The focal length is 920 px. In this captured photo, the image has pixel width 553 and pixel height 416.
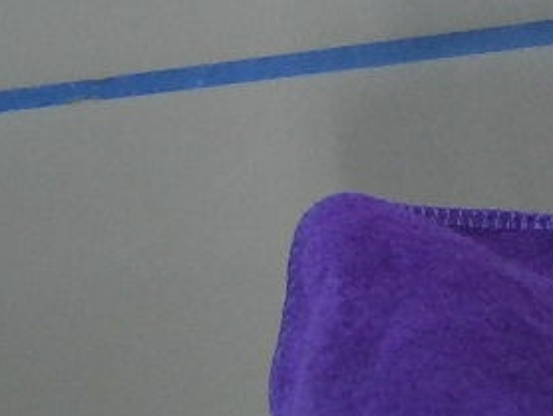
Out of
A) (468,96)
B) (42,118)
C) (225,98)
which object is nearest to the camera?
(468,96)

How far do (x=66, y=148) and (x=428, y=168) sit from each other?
0.158 metres

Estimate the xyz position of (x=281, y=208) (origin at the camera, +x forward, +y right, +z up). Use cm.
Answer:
(37.3, 0.2, 0.0)

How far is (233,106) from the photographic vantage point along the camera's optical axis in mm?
383

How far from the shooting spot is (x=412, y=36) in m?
0.361

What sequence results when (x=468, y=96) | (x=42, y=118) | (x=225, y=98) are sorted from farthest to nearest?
1. (x=42, y=118)
2. (x=225, y=98)
3. (x=468, y=96)

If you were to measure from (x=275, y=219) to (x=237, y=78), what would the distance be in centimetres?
6.2

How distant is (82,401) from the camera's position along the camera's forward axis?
1.293 ft

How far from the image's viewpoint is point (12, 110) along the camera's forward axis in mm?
417

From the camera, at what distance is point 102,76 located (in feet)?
1.326

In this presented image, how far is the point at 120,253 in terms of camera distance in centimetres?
39.4

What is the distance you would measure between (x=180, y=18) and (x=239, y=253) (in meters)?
0.104

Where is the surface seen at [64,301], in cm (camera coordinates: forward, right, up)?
(40.1, -8.8, -3.9)

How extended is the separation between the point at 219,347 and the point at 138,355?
0.036m

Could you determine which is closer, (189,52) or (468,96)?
(468,96)

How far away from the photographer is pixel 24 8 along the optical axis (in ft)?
1.378

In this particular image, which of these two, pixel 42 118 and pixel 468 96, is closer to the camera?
pixel 468 96

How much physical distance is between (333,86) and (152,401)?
147 mm

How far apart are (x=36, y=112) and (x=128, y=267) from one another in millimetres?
82

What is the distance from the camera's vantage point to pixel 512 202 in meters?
0.343

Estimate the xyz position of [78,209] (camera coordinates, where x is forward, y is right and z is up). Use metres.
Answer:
(0.402, -0.083, 0.000)

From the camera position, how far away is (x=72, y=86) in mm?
409
